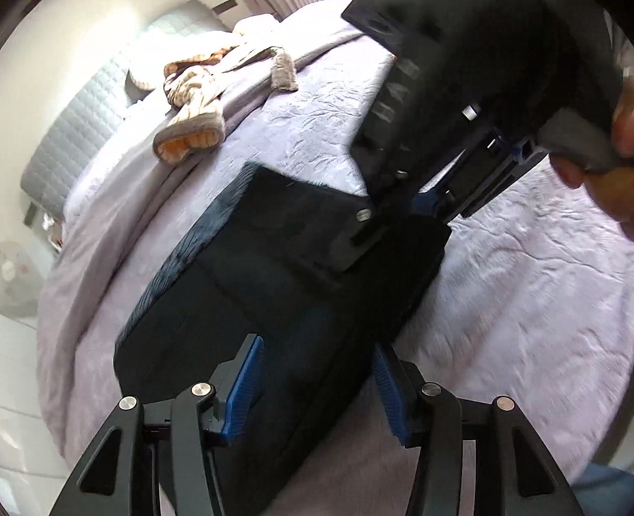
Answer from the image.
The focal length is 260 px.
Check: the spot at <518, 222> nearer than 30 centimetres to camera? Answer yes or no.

Yes.

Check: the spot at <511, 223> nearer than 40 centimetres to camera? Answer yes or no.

Yes.

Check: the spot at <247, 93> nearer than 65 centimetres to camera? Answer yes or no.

Yes.

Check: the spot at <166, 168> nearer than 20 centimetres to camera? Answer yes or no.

No.

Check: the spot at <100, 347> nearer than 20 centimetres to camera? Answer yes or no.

No.

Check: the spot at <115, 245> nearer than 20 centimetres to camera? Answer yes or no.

No.

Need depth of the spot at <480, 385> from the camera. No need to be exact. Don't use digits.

Fourteen centimetres.

